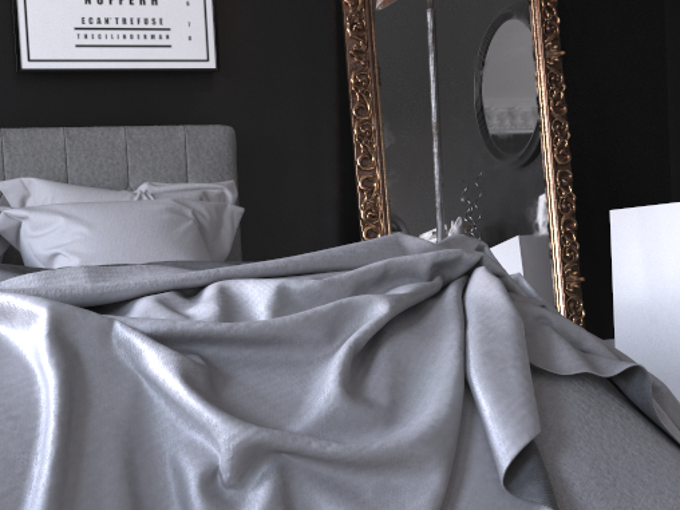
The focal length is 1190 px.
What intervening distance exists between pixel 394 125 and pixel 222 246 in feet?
3.49

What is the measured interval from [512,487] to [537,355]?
1.09 ft

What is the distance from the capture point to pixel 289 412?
200 cm

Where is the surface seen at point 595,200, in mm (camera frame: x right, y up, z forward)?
(1139, 242, 5380)

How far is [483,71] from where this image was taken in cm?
513

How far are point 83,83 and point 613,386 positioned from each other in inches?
116

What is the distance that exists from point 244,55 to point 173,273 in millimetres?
2576

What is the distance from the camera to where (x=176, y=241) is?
4001 millimetres

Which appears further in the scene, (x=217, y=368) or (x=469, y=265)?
(x=469, y=265)

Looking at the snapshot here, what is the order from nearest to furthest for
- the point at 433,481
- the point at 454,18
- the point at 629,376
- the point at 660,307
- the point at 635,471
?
the point at 433,481, the point at 635,471, the point at 629,376, the point at 660,307, the point at 454,18

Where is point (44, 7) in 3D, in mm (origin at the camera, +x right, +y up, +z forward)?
(-1126, 941, 4563)

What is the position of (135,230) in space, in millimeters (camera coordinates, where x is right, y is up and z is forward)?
(-683, 80, 3964)

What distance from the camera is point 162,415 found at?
1.97 m

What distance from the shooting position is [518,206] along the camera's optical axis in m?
5.11

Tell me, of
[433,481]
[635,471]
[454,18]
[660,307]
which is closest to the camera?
[433,481]

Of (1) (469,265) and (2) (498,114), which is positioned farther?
(2) (498,114)

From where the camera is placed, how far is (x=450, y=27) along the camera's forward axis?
510 cm

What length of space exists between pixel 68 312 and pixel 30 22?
2.82 meters

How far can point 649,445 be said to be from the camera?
2.18 meters

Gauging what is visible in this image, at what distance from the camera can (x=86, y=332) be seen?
2.00m

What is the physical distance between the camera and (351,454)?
191cm

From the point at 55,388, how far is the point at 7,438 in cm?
11

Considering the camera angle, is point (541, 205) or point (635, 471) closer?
point (635, 471)
